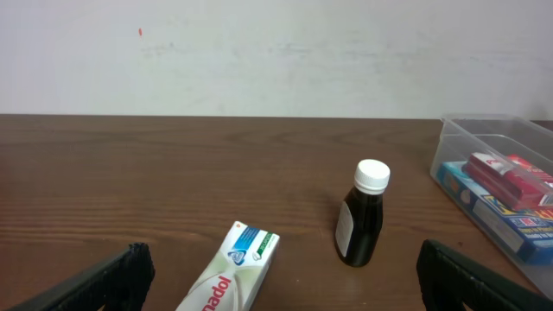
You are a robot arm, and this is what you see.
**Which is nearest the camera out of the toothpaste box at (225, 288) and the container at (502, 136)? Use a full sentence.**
Of the toothpaste box at (225, 288) and the container at (502, 136), nearest the camera position is the toothpaste box.

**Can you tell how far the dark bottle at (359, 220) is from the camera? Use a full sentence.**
The dark bottle at (359, 220) is at a depth of 27 cm.

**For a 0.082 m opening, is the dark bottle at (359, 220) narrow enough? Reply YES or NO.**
YES

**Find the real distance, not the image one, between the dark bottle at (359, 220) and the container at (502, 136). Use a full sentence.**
The segment joining the dark bottle at (359, 220) and the container at (502, 136) has a length of 32 cm.

